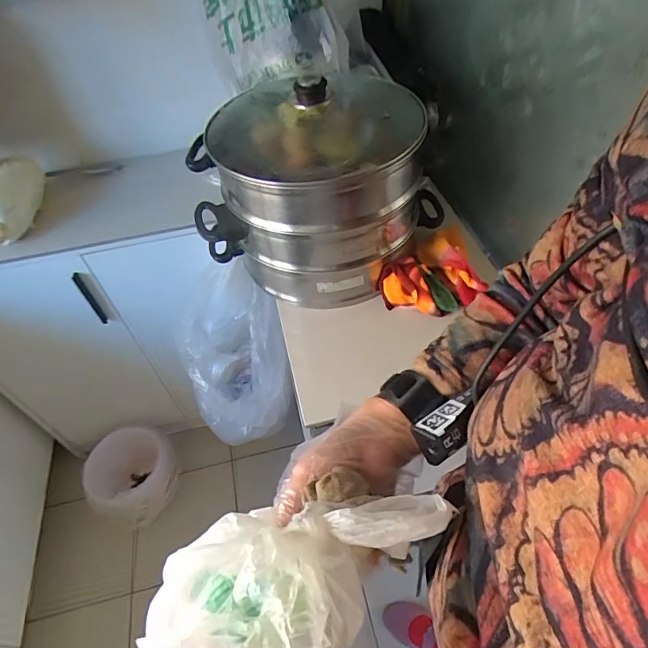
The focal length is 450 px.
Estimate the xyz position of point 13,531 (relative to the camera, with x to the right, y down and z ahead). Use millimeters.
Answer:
(-808, 539, 1161)

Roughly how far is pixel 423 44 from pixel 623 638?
964 mm

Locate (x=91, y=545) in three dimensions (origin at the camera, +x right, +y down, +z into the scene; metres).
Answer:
(-0.652, 0.621, 1.251)

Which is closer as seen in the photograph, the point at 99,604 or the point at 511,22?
the point at 511,22

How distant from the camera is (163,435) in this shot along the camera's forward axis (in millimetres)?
1411

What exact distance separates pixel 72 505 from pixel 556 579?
1.424 m

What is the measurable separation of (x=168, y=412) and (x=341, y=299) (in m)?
0.897

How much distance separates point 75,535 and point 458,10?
1579 mm

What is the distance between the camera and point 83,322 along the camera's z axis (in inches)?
41.67

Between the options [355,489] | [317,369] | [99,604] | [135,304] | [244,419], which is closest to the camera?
[355,489]

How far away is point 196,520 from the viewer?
4.477 ft

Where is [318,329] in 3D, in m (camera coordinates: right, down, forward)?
(-0.010, 0.009, 0.775)

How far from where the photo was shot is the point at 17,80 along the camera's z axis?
0.924 m

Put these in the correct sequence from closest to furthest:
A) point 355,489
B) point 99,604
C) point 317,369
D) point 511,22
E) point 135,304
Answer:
point 355,489, point 511,22, point 317,369, point 135,304, point 99,604

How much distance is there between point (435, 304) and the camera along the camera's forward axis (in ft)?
2.231

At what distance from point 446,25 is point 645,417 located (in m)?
0.928

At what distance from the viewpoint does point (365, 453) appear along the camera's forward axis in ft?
1.124

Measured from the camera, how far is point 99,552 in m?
1.248

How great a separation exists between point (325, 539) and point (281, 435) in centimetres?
125.4

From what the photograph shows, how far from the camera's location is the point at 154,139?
3.784 feet

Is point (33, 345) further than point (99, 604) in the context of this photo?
No

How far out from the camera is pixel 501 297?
0.385 m

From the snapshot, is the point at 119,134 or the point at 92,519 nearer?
the point at 119,134
